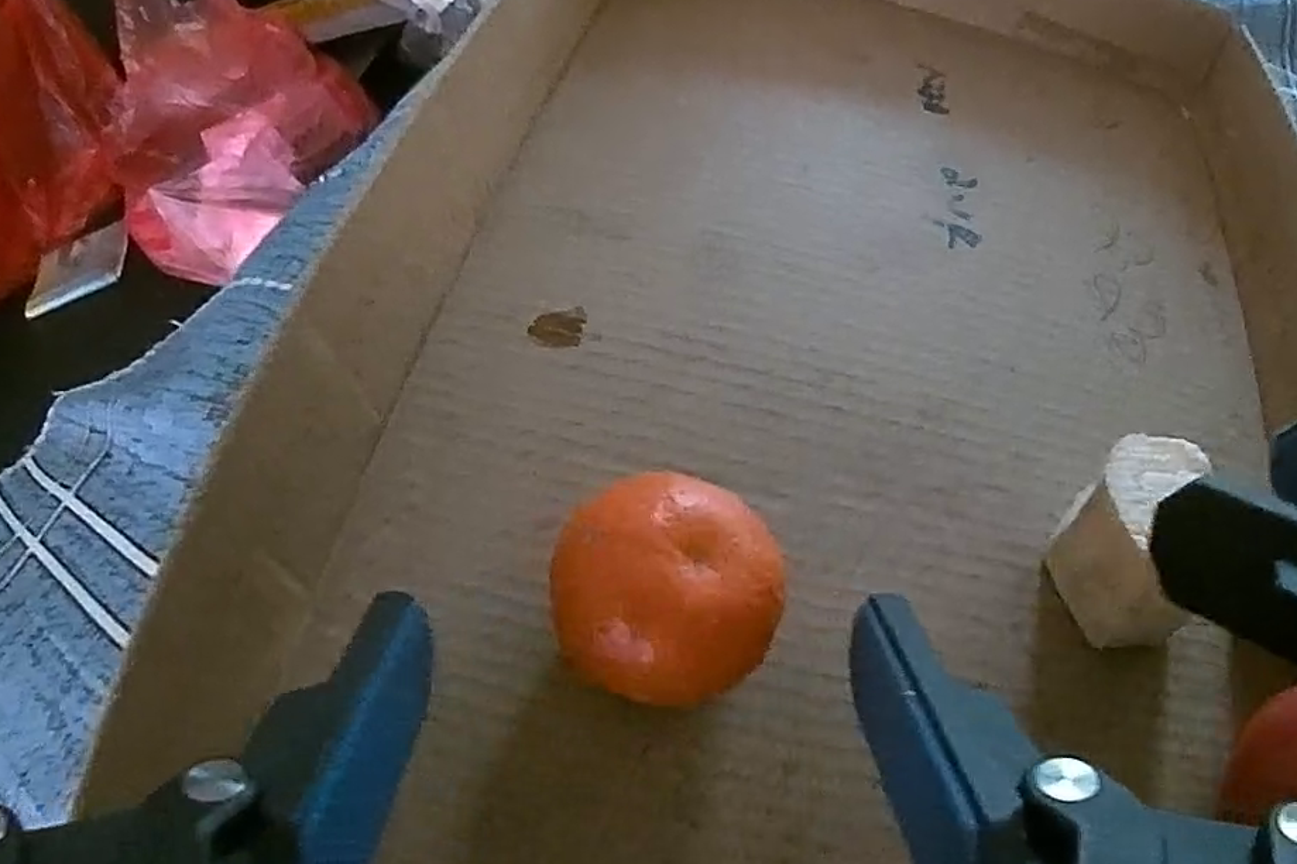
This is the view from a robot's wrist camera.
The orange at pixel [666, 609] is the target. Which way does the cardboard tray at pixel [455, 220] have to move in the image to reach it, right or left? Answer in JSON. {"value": "right"}
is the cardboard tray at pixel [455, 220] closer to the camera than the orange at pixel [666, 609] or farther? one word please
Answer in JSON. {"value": "farther"}
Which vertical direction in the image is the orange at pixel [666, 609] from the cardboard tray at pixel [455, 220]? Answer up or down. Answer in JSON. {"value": "down"}
